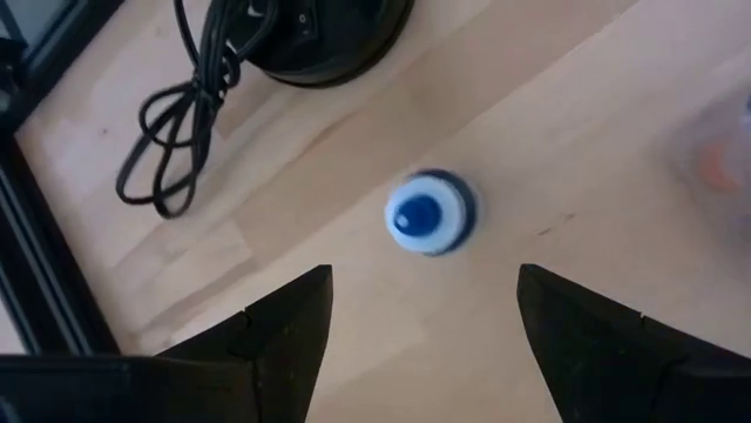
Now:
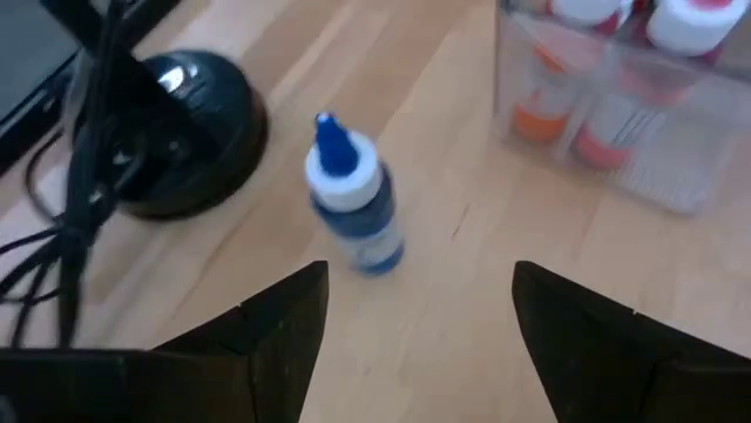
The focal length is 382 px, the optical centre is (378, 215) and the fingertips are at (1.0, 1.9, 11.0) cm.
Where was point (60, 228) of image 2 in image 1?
[195, 87]
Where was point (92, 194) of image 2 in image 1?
[220, 56]
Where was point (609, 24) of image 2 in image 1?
out of view
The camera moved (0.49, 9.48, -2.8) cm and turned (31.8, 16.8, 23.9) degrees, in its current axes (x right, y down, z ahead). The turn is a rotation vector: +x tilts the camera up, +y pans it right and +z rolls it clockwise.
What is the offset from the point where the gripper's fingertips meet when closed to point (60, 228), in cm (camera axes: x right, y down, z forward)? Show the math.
Match in image 1: (195, 87)
Lens distortion: small
With the camera's turn undone = (195, 87) rotated by (-31.8, -16.8, -23.9) degrees = (22, 434)
Parallax in y = 434 − 228 = 206 px
Pixels from centre = 434 − 215 = 219 px
Depth = (focal length × move down − pixels from centre × move ahead) / parallax = (382 × 9.48 − 219 × (-2.8)) / 206 = (3621.36 − (-613.2)) / 206 = 4234.56 / 206 = 20.6 cm
Right of the camera ≈ -17.5 cm
Down from the camera ≈ 0.7 cm
From the fingertips = (right, down, depth) − fingertips = (-17.5, 0.7, 20.6) − (1.0, 1.9, 11.0) = (-18.5, -1.2, 9.6) cm
Between the fingers? no
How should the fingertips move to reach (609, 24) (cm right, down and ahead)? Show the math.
Match in image 1: out of view, so can't triangulate
Depth ≈ 16.5 cm
Right of the camera ≈ 10.1 cm
Down from the camera ≈ -8.4 cm
From the fingertips = (right, down, depth) − fingertips = (10.1, -8.4, 16.5) − (1.0, 1.9, 11.0) = (9.1, -10.3, 5.5) cm
Between the fingers? no
